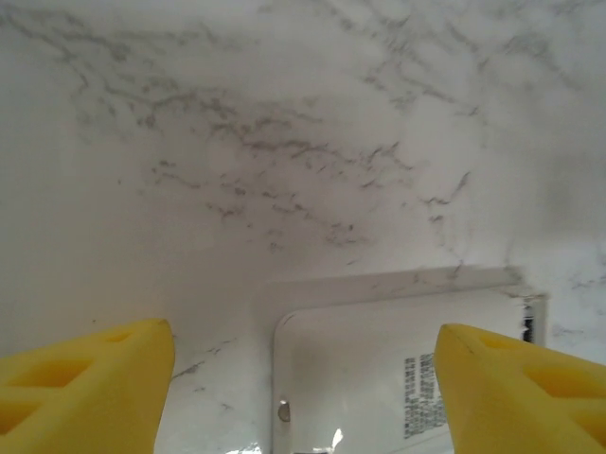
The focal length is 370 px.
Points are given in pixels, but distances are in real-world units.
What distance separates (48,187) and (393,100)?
0.110 m

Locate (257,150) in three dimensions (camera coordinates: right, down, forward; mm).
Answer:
(-13, -22, 109)

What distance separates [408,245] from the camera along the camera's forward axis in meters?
0.137

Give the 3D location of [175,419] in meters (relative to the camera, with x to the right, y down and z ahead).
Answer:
(-0.034, 0.052, 0.099)

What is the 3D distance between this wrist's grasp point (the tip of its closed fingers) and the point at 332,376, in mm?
20

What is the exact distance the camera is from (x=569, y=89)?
189mm

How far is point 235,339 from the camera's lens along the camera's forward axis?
10.7 centimetres

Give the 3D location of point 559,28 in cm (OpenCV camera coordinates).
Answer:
(12.9, -9.8, 18.3)

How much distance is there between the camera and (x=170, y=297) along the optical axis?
3.87 inches

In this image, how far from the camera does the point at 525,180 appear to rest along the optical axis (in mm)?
171

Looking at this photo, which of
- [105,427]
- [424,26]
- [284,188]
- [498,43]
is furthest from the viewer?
[498,43]

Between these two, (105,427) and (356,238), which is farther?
(356,238)

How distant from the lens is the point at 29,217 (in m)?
0.084

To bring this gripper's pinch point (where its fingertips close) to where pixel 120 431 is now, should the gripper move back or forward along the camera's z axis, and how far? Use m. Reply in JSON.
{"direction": "back", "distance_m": 0.024}

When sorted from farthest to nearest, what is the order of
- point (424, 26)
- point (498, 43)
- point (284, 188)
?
point (498, 43) → point (424, 26) → point (284, 188)

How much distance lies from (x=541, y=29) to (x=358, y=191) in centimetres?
13.6

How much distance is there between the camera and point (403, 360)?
11.4 cm

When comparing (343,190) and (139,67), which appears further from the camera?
(343,190)

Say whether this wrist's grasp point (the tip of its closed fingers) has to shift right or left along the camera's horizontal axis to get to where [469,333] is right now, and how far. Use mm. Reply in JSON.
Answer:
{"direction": "right", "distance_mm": 37}

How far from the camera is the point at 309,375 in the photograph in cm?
10.9

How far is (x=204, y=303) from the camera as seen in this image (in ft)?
0.336

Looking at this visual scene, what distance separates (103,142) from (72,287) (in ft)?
0.117

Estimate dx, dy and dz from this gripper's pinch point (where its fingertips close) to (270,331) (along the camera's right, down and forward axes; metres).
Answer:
(-0.010, 0.002, 0.017)

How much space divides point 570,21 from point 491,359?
202 millimetres

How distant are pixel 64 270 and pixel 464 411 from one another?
0.096 metres

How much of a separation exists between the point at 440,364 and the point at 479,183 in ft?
0.302

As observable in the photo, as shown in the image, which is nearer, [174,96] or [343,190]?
[174,96]
